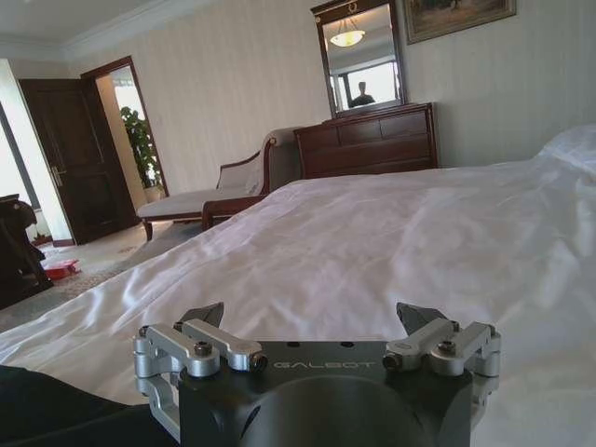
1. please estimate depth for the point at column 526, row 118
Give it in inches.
The camera is 114.1 inches from the point at column 526, row 118.
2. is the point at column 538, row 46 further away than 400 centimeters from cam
No.
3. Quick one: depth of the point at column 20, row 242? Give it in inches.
119.3 inches from the camera.
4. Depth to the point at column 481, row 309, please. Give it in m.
I'd estimate 0.444 meters.
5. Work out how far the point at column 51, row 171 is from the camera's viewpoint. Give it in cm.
I'd say 430.0 centimeters.
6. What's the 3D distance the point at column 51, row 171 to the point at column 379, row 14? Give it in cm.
It comes to 398.2 centimeters.
